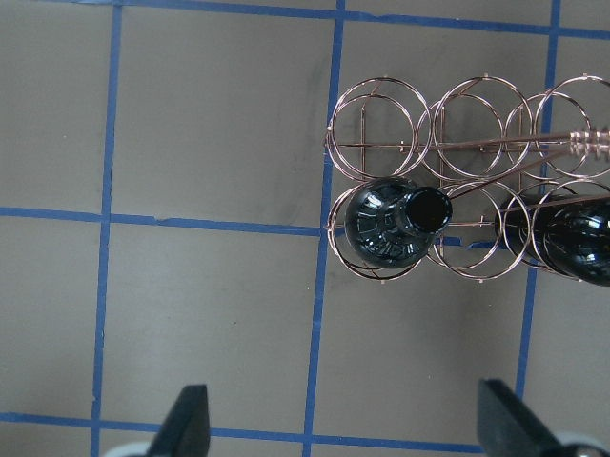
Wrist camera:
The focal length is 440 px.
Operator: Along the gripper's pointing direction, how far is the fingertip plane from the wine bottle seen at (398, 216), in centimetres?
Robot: 9.8 cm
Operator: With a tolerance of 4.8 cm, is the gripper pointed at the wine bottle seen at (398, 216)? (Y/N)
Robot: N
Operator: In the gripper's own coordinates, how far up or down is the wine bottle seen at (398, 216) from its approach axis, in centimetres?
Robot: up 5.7 cm
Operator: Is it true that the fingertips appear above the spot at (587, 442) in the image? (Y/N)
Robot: Y
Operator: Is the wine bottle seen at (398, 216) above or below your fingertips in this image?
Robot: above
